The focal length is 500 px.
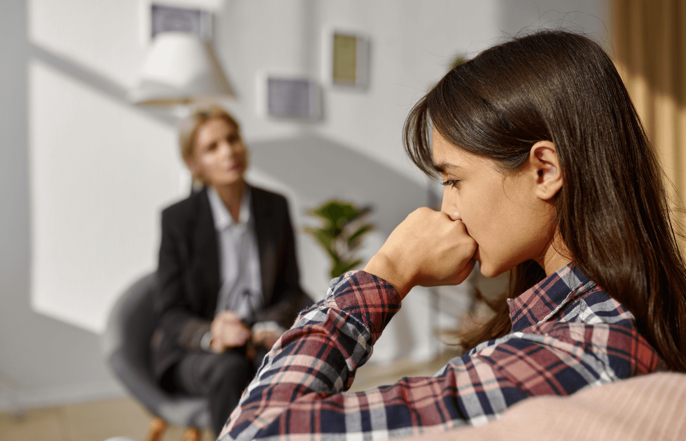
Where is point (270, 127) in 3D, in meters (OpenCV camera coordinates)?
(-0.45, -0.58, 3.07)

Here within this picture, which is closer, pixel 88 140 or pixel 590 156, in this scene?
pixel 590 156

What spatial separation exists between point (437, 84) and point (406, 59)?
284cm

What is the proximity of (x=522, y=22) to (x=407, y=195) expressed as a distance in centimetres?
163

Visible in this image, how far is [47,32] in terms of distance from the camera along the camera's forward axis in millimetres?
2533

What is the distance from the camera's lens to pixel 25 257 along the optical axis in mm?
2551

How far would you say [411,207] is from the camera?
11.7ft

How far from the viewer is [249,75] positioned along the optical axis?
3.00 meters

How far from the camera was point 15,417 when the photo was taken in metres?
2.45

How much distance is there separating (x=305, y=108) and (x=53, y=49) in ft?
4.57

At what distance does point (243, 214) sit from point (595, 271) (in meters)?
1.73

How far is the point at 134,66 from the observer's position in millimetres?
2711

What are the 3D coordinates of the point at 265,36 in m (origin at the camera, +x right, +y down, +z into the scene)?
(-0.47, -1.12, 3.02)

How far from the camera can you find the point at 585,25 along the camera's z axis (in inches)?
159

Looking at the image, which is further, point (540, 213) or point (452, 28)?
point (452, 28)

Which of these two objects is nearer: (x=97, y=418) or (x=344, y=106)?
(x=97, y=418)

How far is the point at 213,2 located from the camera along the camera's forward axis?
9.35ft

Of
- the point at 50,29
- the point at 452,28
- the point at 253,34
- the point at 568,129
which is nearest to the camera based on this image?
the point at 568,129

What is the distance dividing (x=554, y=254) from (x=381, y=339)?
9.03 feet

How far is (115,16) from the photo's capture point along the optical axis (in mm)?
2658

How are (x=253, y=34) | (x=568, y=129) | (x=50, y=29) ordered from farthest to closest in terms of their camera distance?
1. (x=253, y=34)
2. (x=50, y=29)
3. (x=568, y=129)

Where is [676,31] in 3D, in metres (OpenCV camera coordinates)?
(2.56, -1.45, 3.81)

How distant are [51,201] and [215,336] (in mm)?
1414
